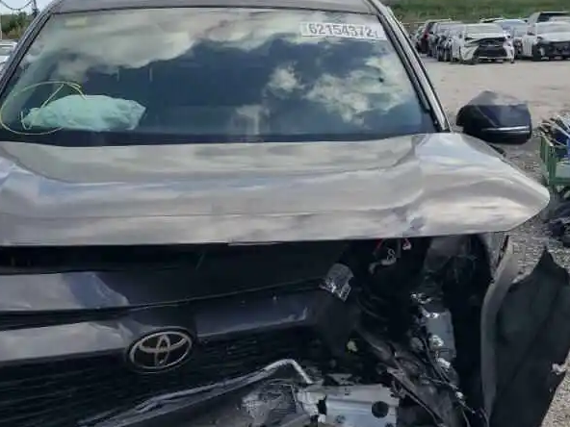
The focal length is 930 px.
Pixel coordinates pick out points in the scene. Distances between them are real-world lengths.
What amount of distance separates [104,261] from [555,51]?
32205 millimetres

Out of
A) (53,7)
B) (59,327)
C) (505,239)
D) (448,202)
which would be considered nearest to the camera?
(59,327)

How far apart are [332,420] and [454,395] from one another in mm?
339

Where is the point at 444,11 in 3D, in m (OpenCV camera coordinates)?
(10.66, -13.67, 65.97)

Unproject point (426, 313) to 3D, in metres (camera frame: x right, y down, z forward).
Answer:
(0.38, 0.27, 2.56)

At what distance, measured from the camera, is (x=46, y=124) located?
3329mm

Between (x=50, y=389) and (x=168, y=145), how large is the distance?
3.84ft

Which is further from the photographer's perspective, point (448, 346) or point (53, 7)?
point (53, 7)

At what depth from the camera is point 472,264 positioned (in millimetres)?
2649

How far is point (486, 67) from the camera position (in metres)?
29.5

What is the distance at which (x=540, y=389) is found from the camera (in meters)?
2.43

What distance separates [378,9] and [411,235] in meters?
2.17

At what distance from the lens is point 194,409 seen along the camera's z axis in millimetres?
2176

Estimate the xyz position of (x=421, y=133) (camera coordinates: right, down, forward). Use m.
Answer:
(0.47, -0.28, 3.34)

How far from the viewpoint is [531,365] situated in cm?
246

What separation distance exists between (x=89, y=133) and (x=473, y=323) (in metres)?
1.47

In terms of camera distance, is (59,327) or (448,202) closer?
(59,327)

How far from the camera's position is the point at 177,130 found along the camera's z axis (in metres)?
3.25

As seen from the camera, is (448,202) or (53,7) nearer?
(448,202)

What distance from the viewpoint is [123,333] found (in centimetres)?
209

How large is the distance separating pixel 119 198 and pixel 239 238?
0.36 metres

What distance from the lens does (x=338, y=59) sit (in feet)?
12.1

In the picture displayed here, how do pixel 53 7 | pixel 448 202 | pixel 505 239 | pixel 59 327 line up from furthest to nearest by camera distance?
1. pixel 53 7
2. pixel 505 239
3. pixel 448 202
4. pixel 59 327
